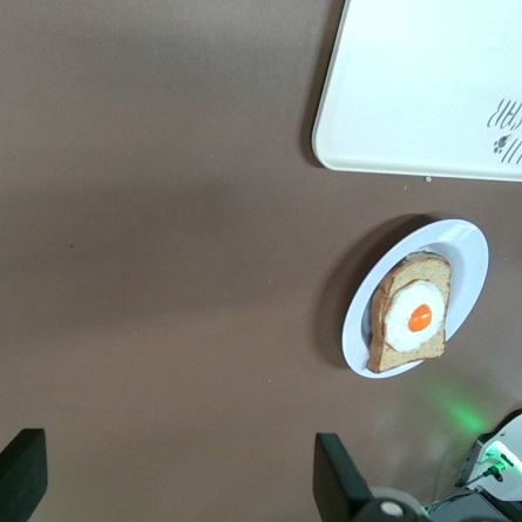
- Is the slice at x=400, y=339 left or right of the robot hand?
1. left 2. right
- 2
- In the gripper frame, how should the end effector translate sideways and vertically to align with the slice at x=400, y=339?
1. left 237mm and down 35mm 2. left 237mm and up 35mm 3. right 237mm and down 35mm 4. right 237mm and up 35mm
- 3
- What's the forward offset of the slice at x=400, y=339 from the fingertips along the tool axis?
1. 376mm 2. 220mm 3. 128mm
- 1
